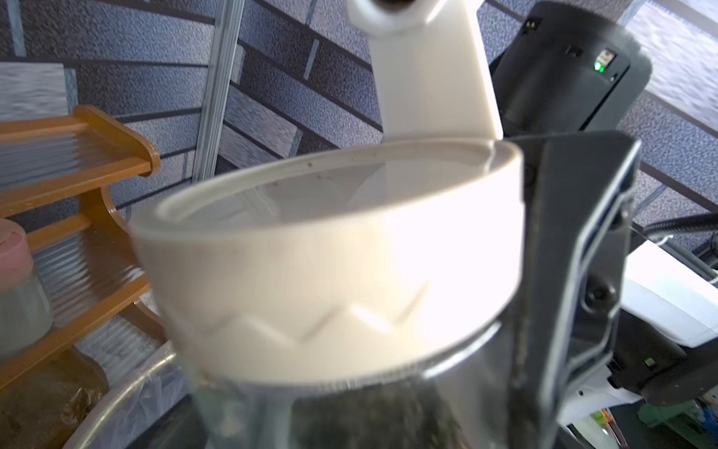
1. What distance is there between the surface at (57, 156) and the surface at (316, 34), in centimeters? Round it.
47 cm
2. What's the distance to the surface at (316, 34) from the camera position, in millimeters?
591 mm
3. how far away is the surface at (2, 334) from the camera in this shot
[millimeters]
236 mm
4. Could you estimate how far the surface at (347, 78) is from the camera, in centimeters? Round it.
61 cm
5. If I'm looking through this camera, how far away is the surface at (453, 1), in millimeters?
92 mm
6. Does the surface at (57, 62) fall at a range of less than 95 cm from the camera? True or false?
true
